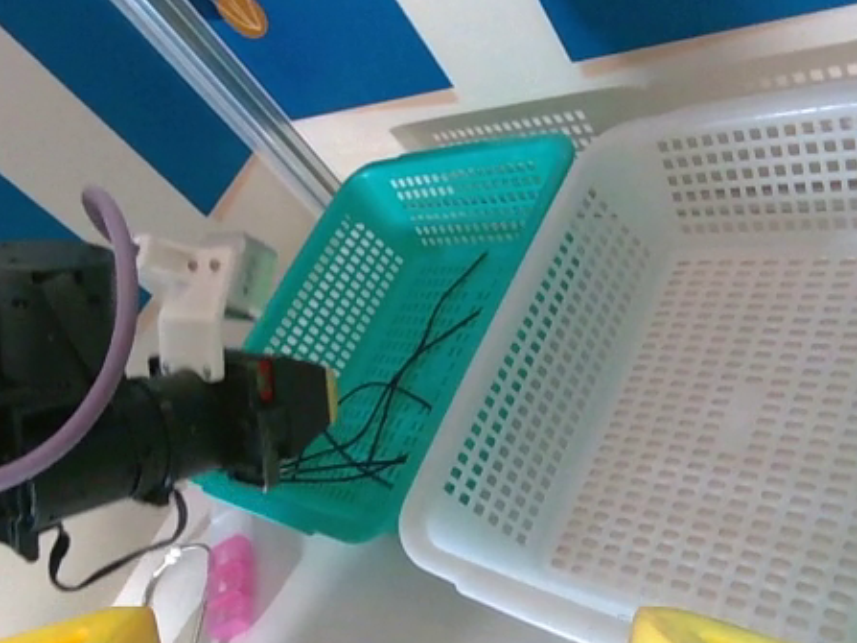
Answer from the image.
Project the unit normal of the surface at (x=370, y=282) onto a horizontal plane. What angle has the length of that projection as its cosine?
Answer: 13°
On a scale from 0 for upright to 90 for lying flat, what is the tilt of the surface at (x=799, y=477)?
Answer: 89°
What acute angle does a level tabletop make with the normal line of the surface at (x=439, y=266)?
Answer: 85°
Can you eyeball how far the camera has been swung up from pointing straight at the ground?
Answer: 53°
